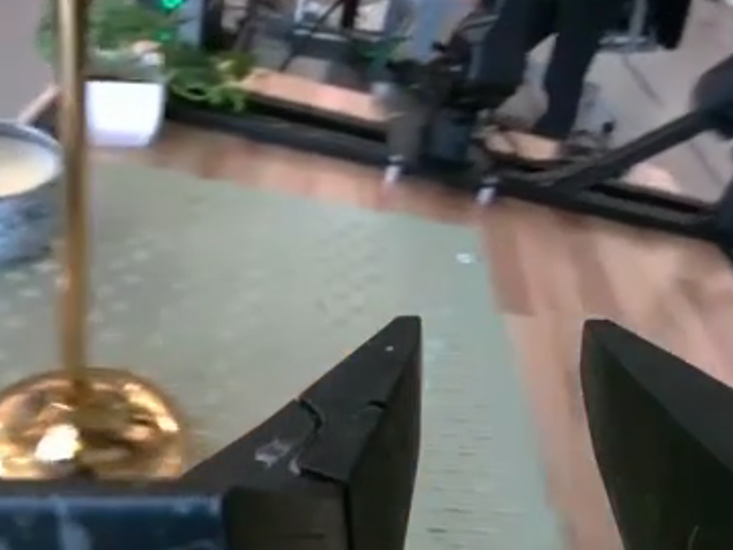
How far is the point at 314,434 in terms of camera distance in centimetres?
6.8

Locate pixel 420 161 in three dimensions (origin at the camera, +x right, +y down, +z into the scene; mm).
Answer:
(61, -125, 722)

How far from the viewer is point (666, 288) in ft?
2.197

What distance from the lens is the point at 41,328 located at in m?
0.256

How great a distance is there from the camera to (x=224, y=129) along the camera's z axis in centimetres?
69.9

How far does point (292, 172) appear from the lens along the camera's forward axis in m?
0.678

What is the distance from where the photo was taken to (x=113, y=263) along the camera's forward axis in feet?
0.953

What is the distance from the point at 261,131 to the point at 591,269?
1.225 ft

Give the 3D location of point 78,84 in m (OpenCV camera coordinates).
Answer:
(-0.063, -0.042, 0.151)

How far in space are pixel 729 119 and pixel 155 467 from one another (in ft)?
1.023

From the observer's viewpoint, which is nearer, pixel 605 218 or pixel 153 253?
pixel 153 253

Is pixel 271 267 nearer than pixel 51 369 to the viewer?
No

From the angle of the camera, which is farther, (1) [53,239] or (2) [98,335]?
(1) [53,239]

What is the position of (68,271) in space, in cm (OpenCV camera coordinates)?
(-7.4, -0.1, 17.5)

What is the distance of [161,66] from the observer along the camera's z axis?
0.611m

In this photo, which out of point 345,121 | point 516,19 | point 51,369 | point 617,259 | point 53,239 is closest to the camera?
point 51,369

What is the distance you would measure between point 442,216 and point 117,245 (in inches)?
16.69

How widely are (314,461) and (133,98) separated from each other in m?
0.607

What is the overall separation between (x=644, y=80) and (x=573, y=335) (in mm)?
3786

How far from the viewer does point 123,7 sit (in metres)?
0.574

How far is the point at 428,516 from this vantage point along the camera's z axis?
22.6 cm

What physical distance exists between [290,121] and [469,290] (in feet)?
1.492

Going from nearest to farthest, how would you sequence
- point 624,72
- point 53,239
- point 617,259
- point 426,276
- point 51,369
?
point 51,369, point 53,239, point 426,276, point 617,259, point 624,72
